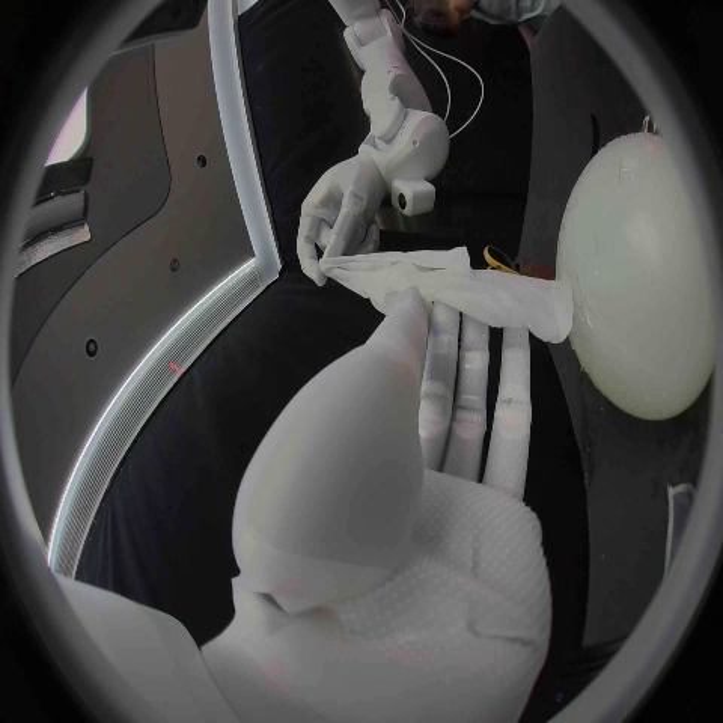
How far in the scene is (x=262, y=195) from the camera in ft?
3.836

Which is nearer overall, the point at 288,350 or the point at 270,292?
the point at 288,350

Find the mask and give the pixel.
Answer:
(452,288)

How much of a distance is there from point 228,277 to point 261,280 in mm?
274

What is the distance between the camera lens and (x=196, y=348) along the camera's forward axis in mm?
1059

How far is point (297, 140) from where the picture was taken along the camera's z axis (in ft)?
3.042

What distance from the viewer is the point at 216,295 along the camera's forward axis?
1.116 m

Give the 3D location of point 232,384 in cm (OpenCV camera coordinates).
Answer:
(-63.5, 8.7, 87.0)

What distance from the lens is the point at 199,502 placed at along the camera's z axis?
21.48 inches

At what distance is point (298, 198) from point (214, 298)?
772 millimetres

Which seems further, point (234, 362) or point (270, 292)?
point (270, 292)

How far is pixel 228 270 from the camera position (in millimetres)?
1146

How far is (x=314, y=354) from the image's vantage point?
90.4 cm

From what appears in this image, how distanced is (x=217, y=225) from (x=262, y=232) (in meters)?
0.356

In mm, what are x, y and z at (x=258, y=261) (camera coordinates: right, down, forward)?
(-777, -596, 1320)

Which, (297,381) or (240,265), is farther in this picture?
(240,265)

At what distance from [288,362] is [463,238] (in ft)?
3.408

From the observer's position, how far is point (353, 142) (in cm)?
85.8
